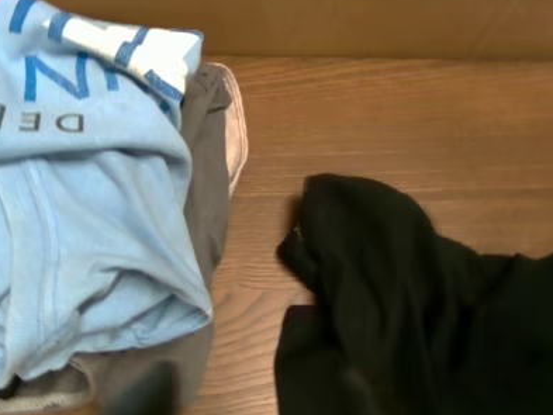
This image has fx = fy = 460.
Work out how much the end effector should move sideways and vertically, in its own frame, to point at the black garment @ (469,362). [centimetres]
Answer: Right 16.8 centimetres, down 19.3 centimetres.
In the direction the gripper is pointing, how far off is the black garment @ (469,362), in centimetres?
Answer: Around 21.2 centimetres.
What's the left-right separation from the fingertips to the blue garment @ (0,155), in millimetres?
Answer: Left 118 millimetres.
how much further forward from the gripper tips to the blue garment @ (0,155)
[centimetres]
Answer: Around 12.6 centimetres.
